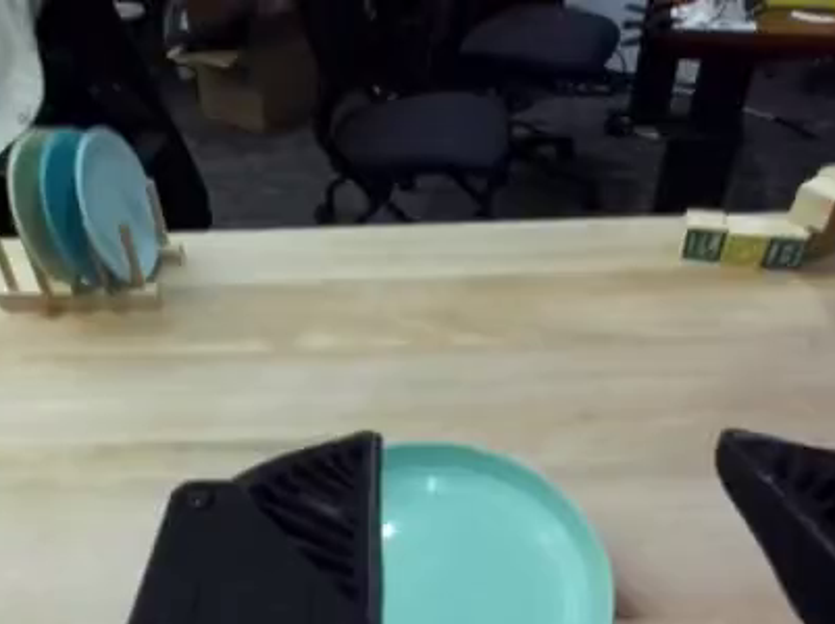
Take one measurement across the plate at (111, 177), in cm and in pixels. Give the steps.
Real size ≈ 11.7 cm
Edge pixels: (101, 127), (127, 278)
Size in pixels = sqrt((127 - 101)^2 + (278 - 127)^2) = 153 px
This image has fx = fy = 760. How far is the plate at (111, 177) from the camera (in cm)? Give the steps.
Distance = focal length * real size / size in pixels = 760 * 11.7 / 153 = 58.1 cm
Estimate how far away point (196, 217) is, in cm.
146.3
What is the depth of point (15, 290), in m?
0.599
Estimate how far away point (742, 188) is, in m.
2.660
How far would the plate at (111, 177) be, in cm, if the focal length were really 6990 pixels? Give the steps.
Distance = focal length * real size / size in pixels = 6990 * 11.7 / 153 = 534.5 cm
